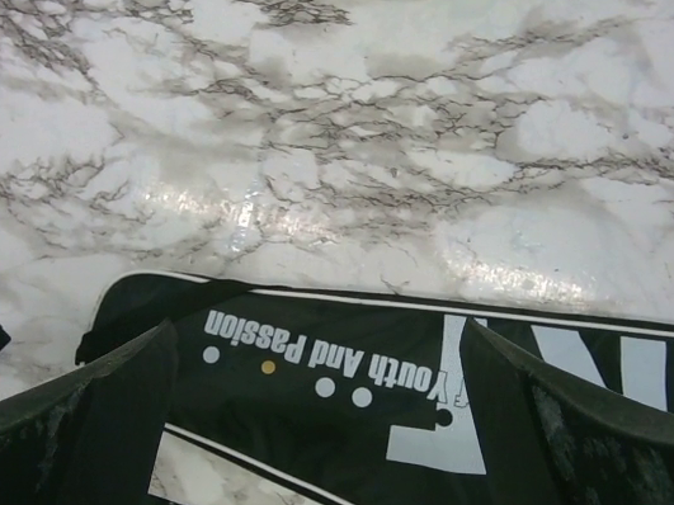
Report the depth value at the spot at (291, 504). 35 cm
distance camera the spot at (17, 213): 38 cm
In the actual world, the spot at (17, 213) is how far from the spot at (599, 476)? 43 cm
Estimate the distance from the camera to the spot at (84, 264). 38 cm
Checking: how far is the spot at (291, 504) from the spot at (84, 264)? 23 cm
